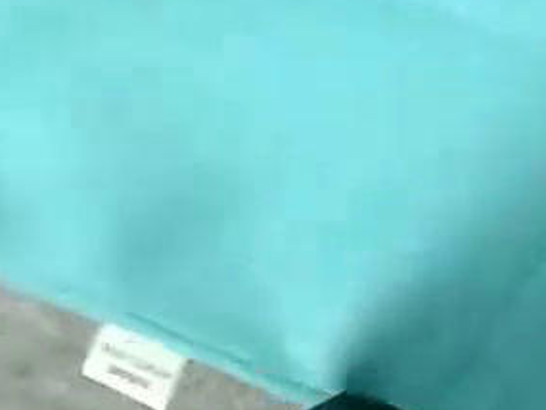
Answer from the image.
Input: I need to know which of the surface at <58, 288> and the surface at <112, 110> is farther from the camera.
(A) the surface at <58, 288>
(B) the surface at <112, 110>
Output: (A)
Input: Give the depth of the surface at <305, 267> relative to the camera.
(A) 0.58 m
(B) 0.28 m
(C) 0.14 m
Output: (C)
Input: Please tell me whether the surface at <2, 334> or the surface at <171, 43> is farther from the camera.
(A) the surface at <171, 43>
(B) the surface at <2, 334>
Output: (B)
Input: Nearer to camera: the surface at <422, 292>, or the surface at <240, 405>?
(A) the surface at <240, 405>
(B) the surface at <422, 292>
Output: (B)
